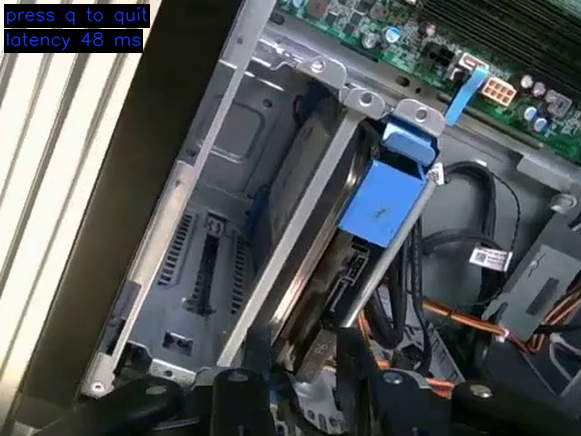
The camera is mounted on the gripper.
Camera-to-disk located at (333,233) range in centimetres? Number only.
18.0
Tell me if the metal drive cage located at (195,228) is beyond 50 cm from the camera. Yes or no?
no
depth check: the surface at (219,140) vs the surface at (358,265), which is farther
surface at (219,140)
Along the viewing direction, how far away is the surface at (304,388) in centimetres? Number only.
21.1
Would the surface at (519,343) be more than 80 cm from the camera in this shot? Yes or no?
no
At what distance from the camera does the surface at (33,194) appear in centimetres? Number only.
33.4
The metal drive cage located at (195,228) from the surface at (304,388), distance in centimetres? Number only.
12.9
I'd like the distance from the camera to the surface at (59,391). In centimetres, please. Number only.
17.3
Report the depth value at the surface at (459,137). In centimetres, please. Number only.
33.0
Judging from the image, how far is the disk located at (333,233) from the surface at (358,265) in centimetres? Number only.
1.6
